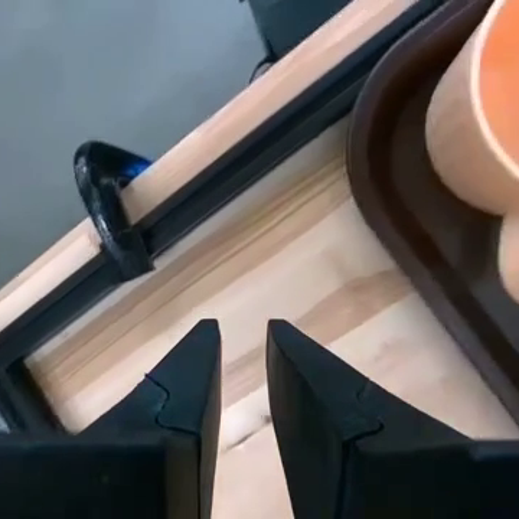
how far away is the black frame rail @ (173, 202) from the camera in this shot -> about 25.3 cm
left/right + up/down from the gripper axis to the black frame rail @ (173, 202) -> left by 2.8 cm and up by 0.0 cm
